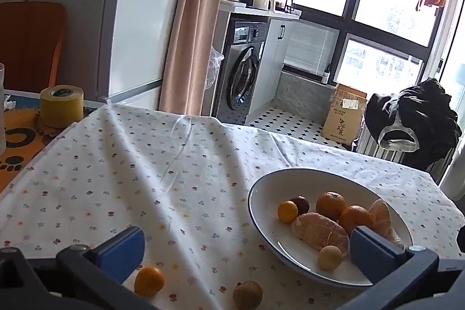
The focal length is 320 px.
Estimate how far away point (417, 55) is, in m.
2.45
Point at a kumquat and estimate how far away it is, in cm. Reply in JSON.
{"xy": [150, 281], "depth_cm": 24.8}
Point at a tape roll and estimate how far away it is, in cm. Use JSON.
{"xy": [61, 108], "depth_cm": 45.1}
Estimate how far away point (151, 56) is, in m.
1.14
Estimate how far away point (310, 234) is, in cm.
35.3
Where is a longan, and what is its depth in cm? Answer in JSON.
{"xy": [247, 295], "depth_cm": 26.0}
